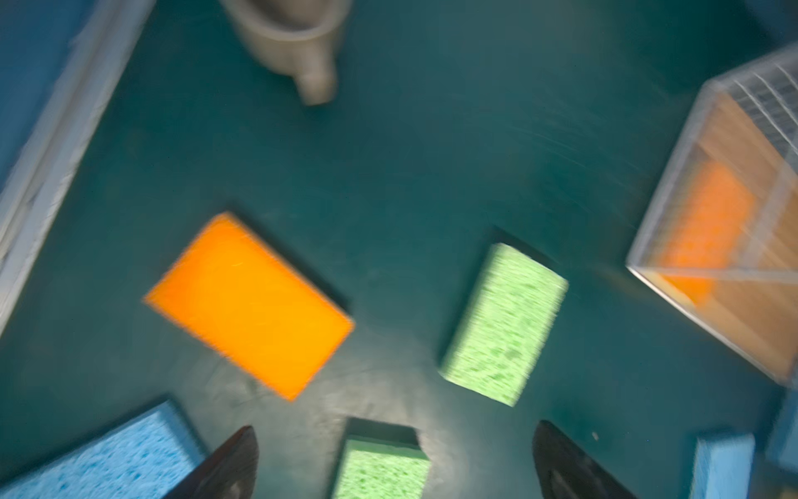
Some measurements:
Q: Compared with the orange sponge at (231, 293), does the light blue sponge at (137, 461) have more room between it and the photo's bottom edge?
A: no
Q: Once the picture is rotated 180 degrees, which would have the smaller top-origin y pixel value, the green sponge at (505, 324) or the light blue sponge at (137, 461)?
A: the light blue sponge
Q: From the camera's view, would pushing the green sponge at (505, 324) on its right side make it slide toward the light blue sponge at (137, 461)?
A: yes
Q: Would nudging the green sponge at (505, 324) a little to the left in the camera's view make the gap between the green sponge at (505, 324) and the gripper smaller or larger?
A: smaller
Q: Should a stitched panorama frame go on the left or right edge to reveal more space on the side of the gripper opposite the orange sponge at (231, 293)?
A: right
